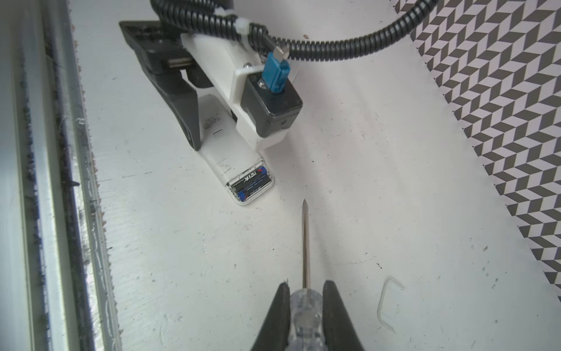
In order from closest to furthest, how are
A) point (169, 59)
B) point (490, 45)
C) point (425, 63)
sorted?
point (169, 59) → point (490, 45) → point (425, 63)

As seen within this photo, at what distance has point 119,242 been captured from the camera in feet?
0.59

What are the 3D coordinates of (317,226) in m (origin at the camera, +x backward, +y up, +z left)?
(-0.259, -0.052, -0.024)

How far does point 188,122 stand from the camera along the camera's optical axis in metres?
0.18

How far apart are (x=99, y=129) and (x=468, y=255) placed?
0.56 m

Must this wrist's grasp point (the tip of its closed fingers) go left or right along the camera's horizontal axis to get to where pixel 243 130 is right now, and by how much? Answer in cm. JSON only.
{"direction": "left", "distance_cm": 3.9}

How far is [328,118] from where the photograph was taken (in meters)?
0.34

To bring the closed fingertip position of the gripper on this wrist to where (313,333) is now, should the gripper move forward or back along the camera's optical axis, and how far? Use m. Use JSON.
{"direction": "back", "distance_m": 0.031}

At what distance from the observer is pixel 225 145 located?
0.23 metres

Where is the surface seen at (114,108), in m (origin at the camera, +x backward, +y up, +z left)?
(-0.216, 0.080, 0.205)

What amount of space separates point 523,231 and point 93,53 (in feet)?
2.67

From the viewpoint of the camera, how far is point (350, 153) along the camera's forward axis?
330mm

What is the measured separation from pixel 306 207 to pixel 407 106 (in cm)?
36.7

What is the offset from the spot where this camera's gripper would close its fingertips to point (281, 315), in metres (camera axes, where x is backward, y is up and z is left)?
(0.025, 0.007, 0.006)

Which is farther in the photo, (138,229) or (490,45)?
(490,45)

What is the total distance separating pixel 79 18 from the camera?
0.24 m

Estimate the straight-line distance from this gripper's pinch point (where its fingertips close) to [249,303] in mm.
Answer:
134

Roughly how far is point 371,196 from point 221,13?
0.28 m

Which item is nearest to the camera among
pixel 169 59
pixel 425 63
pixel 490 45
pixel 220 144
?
pixel 169 59

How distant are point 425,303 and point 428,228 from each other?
11.4cm

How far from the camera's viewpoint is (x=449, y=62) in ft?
1.66

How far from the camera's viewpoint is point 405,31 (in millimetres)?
108

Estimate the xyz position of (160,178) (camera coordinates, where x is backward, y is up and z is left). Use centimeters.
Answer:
(-20.9, 0.6, 15.0)

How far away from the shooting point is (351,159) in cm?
32.6

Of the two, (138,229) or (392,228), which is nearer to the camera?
(138,229)

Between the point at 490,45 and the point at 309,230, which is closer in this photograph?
the point at 309,230

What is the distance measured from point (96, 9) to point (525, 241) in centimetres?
85.6
